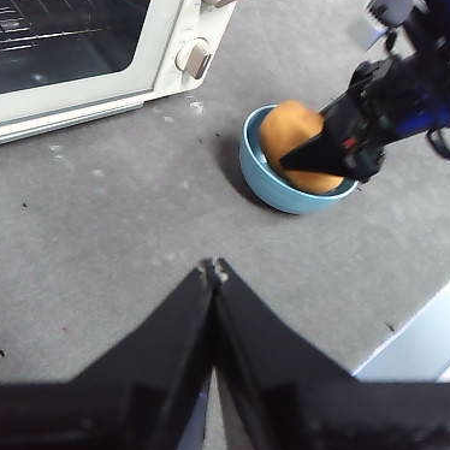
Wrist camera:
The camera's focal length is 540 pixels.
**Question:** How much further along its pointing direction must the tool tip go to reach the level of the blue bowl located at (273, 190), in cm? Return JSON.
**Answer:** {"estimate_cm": 34.7}

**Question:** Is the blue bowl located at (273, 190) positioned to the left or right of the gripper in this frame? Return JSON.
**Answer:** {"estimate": "right"}

